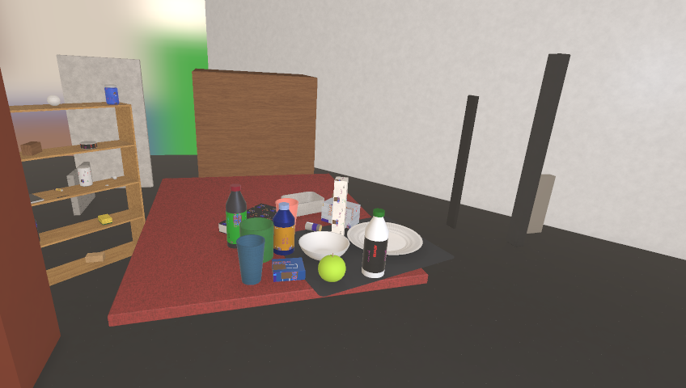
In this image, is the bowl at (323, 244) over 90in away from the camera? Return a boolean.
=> false
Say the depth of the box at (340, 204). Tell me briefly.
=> The box at (340, 204) sits 45.5in from the camera.
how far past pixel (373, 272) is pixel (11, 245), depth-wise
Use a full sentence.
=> Along the optical axis, pixel (11, 245) is offset behind pixel (373, 272) by 17.5in.
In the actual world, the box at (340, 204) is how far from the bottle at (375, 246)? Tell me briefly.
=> The box at (340, 204) and the bottle at (375, 246) are 9.4in apart.
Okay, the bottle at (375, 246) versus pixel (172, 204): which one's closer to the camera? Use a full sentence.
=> Between pixel (172, 204) and the bottle at (375, 246), the nearer to the camera turns out to be the bottle at (375, 246).
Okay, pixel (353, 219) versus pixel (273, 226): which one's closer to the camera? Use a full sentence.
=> Between pixel (273, 226) and pixel (353, 219), the nearer to the camera turns out to be pixel (273, 226).
